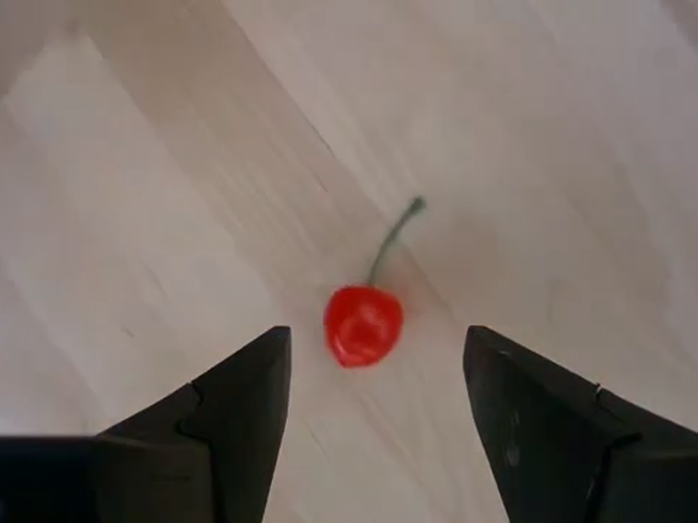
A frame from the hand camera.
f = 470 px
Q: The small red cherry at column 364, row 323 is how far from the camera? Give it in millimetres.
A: about 131 mm
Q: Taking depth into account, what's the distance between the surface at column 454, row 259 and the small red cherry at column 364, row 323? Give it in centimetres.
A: about 3 cm
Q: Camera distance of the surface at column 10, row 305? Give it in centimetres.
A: about 19 cm
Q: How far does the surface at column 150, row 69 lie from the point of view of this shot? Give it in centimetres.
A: about 16 cm
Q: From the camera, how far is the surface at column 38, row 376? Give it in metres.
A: about 0.19 m
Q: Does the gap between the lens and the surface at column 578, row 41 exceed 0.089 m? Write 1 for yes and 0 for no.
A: 1
